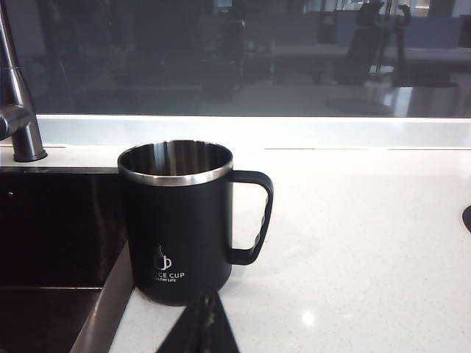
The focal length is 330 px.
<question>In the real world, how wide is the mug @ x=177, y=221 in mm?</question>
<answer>The mug @ x=177, y=221 is approximately 106 mm in width.</answer>
